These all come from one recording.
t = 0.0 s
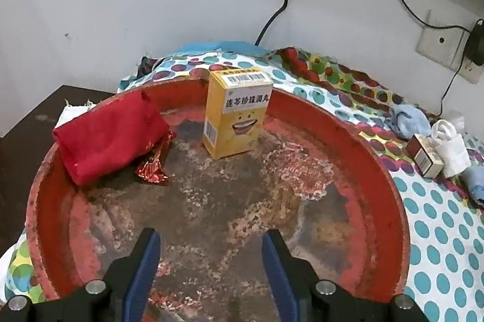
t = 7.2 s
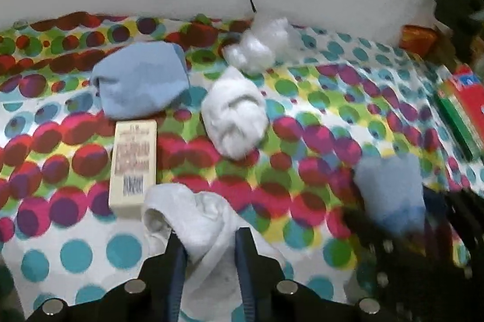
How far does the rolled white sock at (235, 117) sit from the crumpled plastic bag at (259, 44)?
84mm.
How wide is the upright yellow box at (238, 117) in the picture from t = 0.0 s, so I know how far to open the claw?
58mm.
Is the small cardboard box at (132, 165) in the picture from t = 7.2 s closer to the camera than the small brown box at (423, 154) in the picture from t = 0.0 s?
Yes.
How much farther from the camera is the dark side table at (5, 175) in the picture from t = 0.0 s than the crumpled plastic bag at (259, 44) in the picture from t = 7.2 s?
184mm.
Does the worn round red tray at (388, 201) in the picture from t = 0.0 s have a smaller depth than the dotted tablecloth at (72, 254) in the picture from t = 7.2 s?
No.
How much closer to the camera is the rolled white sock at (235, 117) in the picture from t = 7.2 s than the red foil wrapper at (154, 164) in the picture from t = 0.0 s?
56mm.
